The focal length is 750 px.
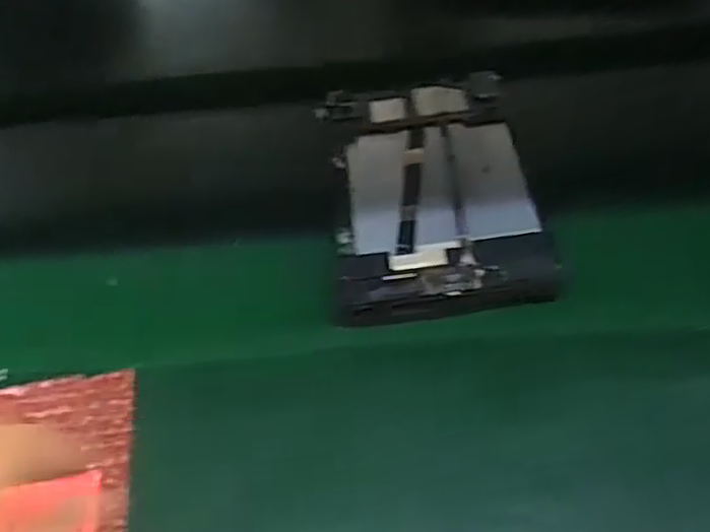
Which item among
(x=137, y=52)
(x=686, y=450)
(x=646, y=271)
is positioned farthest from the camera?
(x=137, y=52)

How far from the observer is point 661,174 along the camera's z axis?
0.518 m

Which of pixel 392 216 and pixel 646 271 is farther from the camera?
pixel 392 216

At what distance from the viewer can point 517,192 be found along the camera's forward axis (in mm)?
549

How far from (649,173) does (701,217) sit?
7.4 cm

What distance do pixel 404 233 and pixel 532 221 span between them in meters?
0.089

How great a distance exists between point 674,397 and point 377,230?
8.75 inches

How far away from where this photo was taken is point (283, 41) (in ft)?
3.386

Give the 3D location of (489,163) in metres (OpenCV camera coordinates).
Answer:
(0.102, -0.078, 0.573)

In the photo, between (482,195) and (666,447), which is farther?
(482,195)

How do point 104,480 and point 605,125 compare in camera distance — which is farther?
point 605,125

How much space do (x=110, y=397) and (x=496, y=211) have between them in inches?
11.38

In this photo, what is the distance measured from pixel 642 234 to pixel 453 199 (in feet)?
0.427

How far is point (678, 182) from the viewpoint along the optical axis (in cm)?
50.0

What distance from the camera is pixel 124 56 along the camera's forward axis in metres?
1.015

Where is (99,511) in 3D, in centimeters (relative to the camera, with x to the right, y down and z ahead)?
(-14.9, 14.3, 43.9)

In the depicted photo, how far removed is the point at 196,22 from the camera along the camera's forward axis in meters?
1.008

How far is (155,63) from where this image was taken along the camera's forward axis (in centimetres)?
102.1

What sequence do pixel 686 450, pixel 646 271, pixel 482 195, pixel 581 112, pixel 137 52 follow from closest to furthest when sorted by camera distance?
pixel 686 450
pixel 646 271
pixel 482 195
pixel 581 112
pixel 137 52

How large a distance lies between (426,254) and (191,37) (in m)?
0.638

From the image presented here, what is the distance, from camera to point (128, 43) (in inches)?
39.60

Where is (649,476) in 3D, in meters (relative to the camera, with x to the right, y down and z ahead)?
(0.181, 0.129, 0.462)

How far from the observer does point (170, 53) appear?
1.020 meters
